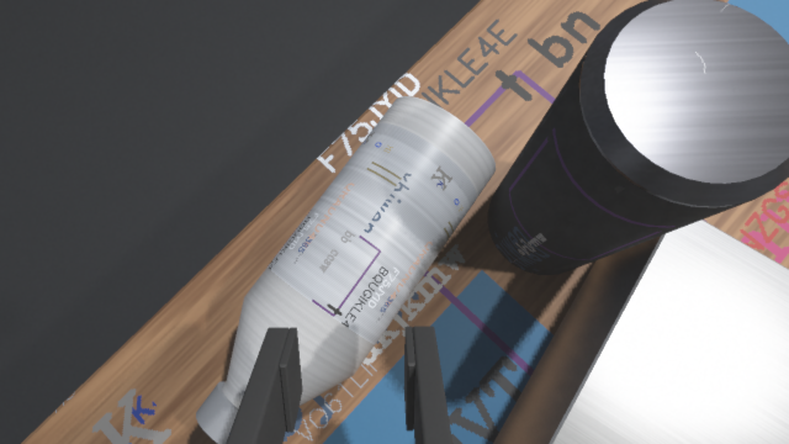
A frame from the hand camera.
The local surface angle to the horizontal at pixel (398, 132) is 26°.
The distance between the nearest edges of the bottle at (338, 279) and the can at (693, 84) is 0.005 m.
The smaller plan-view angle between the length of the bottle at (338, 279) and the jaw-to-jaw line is 54°.
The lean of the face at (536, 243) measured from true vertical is 0°.
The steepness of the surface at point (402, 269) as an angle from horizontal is 48°.
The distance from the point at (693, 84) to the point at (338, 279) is 0.123 m.
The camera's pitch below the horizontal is 77°.
